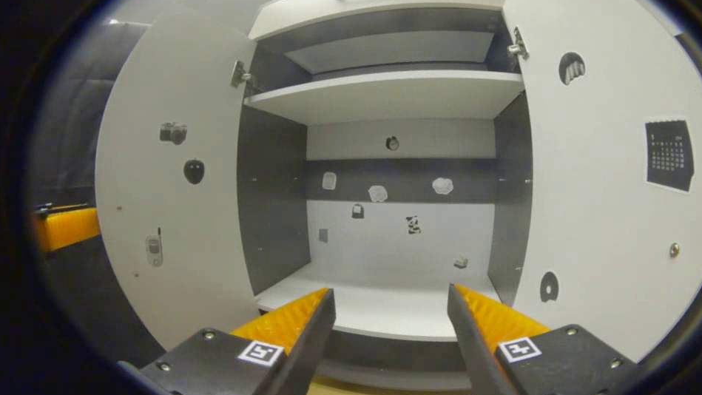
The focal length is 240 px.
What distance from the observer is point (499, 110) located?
41.0 cm

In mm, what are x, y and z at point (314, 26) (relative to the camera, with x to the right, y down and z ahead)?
(-88, -364, 341)

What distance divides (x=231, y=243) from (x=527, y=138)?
0.558m

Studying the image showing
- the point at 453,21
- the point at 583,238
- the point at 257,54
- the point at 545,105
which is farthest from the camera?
the point at 257,54

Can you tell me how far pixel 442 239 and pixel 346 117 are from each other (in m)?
0.446

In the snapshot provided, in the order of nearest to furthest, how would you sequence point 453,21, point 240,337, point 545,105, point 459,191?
1. point 240,337
2. point 545,105
3. point 453,21
4. point 459,191

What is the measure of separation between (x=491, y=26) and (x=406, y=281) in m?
0.698

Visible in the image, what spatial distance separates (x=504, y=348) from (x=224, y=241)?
1.457ft

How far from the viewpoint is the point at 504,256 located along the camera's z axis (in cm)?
41.0

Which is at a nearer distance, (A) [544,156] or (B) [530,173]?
(A) [544,156]

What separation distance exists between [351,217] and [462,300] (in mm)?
558

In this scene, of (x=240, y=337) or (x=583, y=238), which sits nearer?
(x=240, y=337)

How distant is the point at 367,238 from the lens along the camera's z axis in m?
0.660

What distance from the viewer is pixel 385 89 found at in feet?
1.184

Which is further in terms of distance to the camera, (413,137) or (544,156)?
(413,137)

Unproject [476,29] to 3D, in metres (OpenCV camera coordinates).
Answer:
(0.221, -0.370, 0.299)

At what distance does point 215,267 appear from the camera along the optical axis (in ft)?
1.193

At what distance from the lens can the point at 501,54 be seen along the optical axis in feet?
1.042

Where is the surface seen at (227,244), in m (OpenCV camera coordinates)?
(-0.235, 0.098, 0.397)

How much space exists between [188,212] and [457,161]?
60.3 cm

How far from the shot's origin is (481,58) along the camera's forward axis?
43.4cm

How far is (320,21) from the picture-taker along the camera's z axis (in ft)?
1.044

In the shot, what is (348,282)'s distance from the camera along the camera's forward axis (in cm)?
58.2
